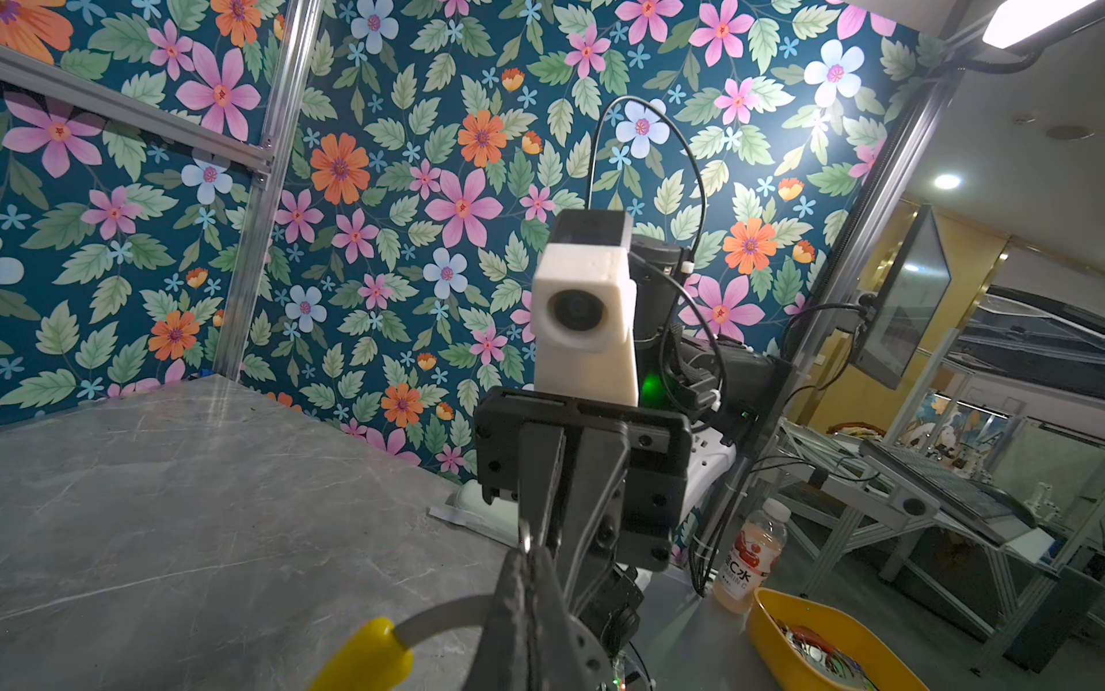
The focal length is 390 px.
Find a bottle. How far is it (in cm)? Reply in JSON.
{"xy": [750, 553], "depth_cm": 67.2}
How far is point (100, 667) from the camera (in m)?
0.314
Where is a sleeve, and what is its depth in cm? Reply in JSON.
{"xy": [364, 658], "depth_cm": 10.1}
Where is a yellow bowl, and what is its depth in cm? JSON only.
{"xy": [838, 642], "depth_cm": 67.8}
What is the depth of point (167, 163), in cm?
57.9
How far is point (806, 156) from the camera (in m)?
0.639
